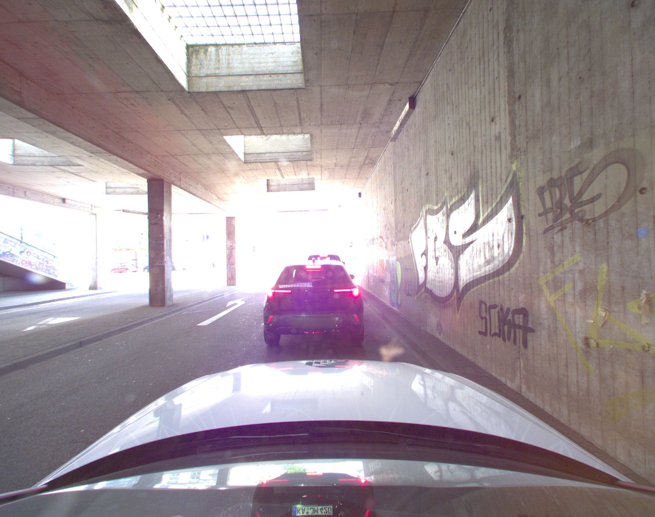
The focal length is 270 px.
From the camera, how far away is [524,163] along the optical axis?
106 inches

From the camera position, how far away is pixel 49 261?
14421 millimetres

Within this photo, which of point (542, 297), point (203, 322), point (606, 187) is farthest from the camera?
point (203, 322)

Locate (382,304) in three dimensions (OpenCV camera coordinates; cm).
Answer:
(174, 143, 848)

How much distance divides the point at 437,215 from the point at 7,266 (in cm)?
1959

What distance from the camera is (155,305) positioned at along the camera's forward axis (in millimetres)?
8408

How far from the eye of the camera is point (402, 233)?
6.82 meters

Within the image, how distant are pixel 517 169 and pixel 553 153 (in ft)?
1.36

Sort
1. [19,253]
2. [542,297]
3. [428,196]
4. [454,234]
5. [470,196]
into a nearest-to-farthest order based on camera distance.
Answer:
[542,297] < [470,196] < [454,234] < [428,196] < [19,253]

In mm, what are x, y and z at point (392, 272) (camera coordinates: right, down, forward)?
(1892, 410, 7804)

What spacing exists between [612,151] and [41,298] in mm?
18295

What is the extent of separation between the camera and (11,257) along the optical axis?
41.5ft

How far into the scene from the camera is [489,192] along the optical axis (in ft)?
10.7

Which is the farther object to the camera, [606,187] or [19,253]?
[19,253]

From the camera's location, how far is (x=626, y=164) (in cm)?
183

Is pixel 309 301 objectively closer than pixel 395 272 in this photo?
Yes

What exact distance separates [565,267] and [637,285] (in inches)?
21.0

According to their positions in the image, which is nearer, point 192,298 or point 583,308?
point 583,308

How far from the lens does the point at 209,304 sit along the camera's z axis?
934 centimetres

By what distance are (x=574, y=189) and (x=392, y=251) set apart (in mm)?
5620

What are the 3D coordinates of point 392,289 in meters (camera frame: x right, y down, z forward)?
(1.90, 0.90, 7.81)

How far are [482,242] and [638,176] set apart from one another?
1.71 metres

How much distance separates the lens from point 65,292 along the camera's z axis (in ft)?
46.7
